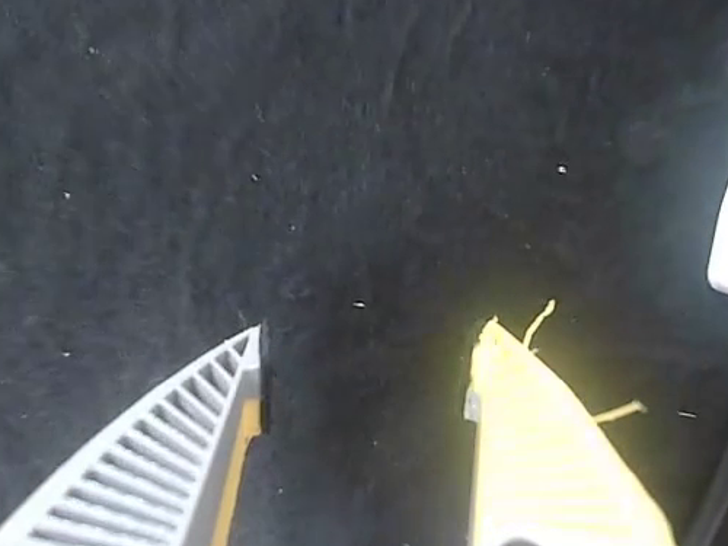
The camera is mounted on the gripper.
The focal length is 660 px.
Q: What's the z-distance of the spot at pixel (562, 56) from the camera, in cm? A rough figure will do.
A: 15
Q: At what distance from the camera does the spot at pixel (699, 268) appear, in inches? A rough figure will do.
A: 6
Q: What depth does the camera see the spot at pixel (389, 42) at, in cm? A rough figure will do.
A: 14
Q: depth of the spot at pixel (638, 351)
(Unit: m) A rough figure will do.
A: 0.15
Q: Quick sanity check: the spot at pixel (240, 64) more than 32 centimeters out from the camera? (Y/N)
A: N
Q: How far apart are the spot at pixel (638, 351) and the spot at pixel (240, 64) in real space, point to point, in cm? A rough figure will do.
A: 11
